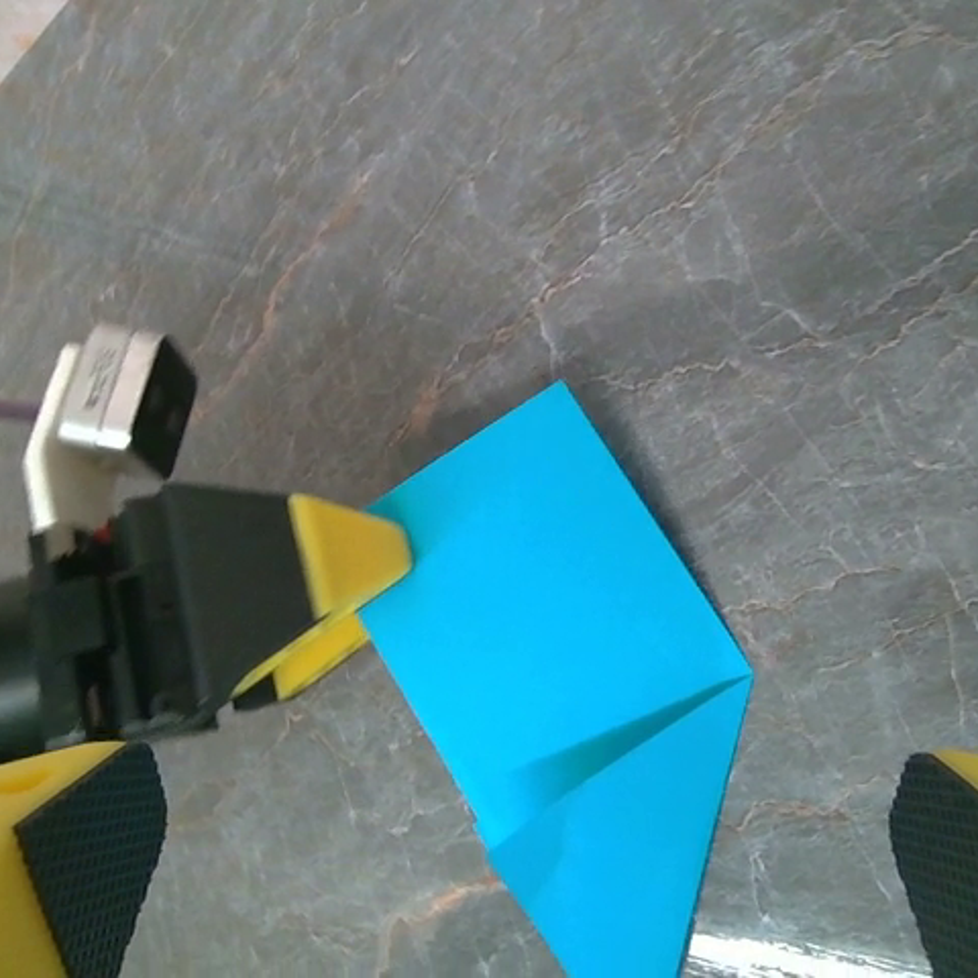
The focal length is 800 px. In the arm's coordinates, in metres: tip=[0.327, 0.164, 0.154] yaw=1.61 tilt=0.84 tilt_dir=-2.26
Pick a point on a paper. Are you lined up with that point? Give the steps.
Paper: pixel (565, 663)
Spot straight below the gripper: (880, 649)
Error right in the image ≈ -0.081 m
Error up in the image ≈ -0.009 m
Image right, in the arm's axes = (cos(yaw), sin(yaw)) = (cos(1.61), sin(1.61)) = (-0.039, 0.999)
Image up, in the arm's axes = (-sin(yaw), cos(yaw)) = (-0.999, -0.039)
Move = error right * image right + error up * image up = -0.081 * (-0.039, 0.999) + (-0.009) * (-0.999, -0.039) = (0.012, -0.081) m
New position = tip + move = (0.327, 0.164) + (0.012, -0.081) = (0.339, 0.083) m
Distance to move = sqrt(0.012^2 + (-0.081)^2) = 0.082 m
Lined up (within 0.02 m)? 0.082 >= 0.02, so no
